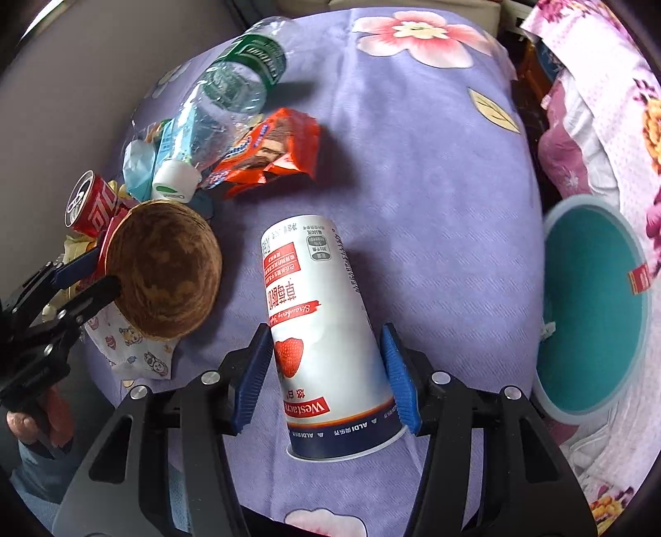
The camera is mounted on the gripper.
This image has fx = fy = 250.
Out of the surface at (x=498, y=331) and the surface at (x=180, y=373), which one is the farther away?
surface at (x=180, y=373)
Judge whether the surface at (x=526, y=305) lies more than 7.9 cm away from the camera. Reply YES or NO.
YES
depth of the surface at (x=452, y=248)
In centimeters, please. Roughly is fine.
14
Estimate the true distance between the surface at (x=207, y=219) and the surface at (x=260, y=194). In centimeters, please. Roughly is fine.
5
i need the depth for the surface at (x=260, y=194)
In centimeters, please. Roughly is fine.
18
Find the distance between the surface at (x=207, y=219) and the camera. In centimeters, please. Roughly is fine.
19
Camera-to-surface at (x=135, y=321) range, in centimeters? Roughly is fine.
16
